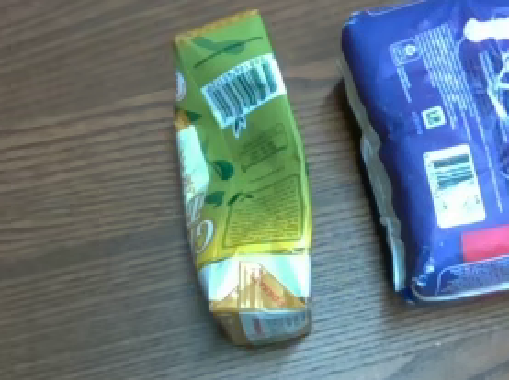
the barcode located at column 250, row 85 est. width (centimeters):
2.0
greater longest dimension the barcode located at column 250, row 85 vs the yellow-green packet located at column 241, row 153:
yellow-green packet
3D distance between the barcode located at column 250, row 85 and the yellow-green packet located at column 241, row 153 (centimeters):
2.8
